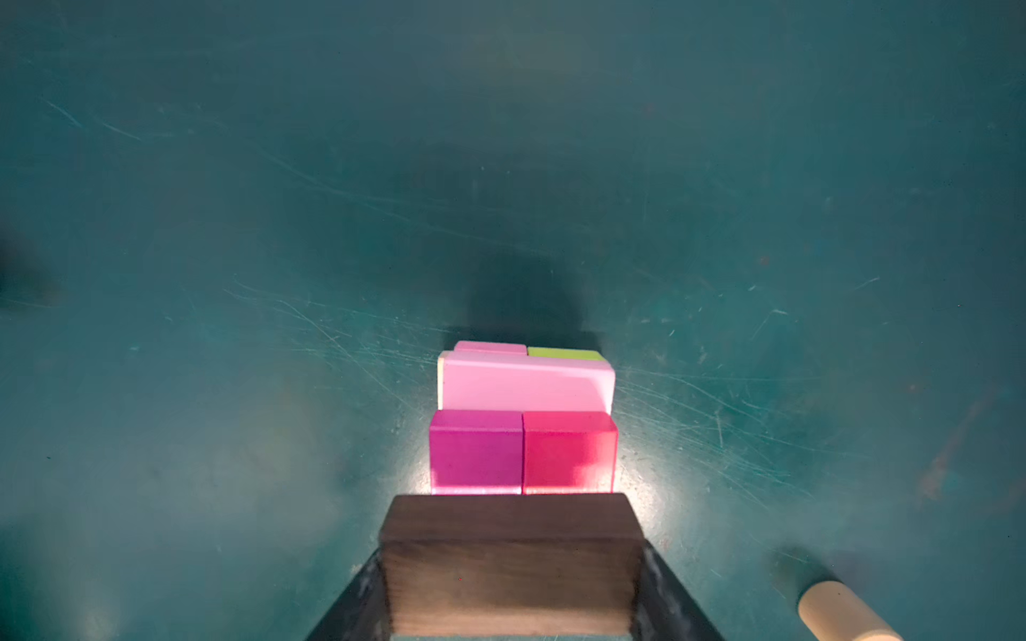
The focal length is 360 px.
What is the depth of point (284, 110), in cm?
14.9
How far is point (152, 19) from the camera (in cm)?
14.2
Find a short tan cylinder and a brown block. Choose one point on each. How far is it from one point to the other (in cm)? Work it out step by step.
Short tan cylinder: pixel (839, 617), depth: about 18.0 cm
Brown block: pixel (493, 564), depth: about 8.3 cm
Difference across the image: about 18.8 cm
Depth difference = 18.0 - 8.3 = 9.7 cm
Total distance = sqrt(difference across the image^2 + depth difference^2) = sqrt(18.8^2 + 9.7^2) = 21.2 cm
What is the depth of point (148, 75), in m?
0.147
